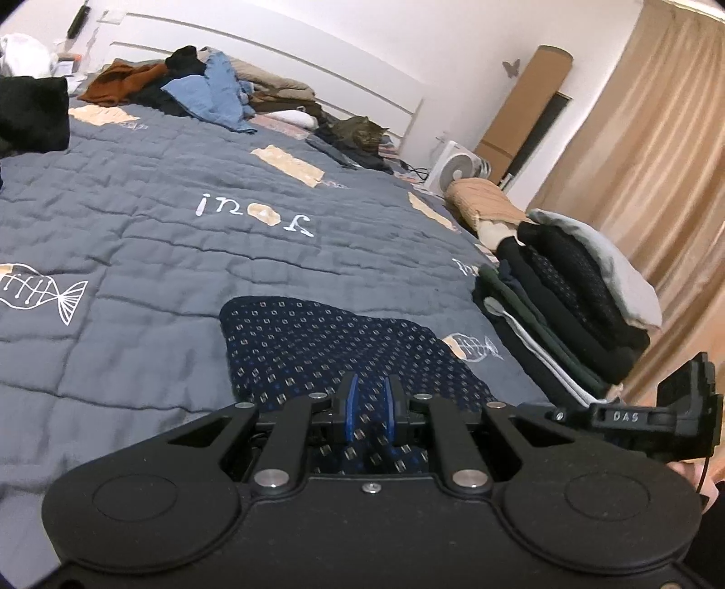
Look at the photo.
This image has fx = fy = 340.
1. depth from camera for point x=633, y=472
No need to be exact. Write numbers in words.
Five centimetres
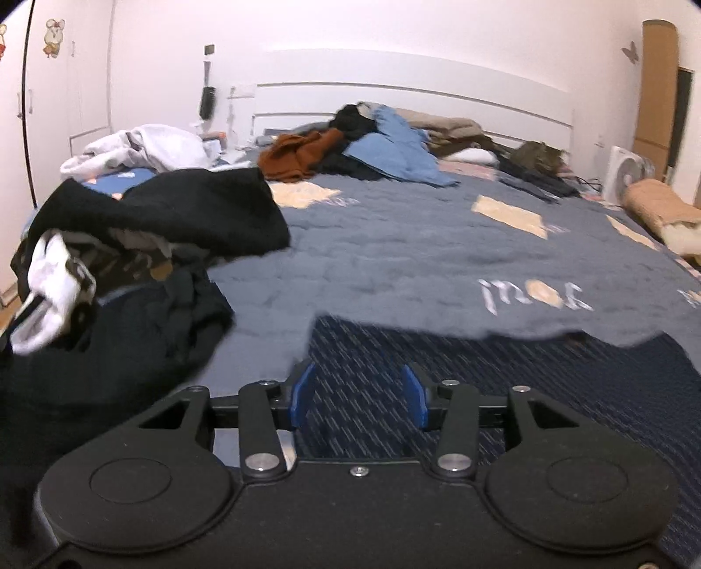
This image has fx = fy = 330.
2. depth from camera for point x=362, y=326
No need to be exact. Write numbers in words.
Thirty-three centimetres
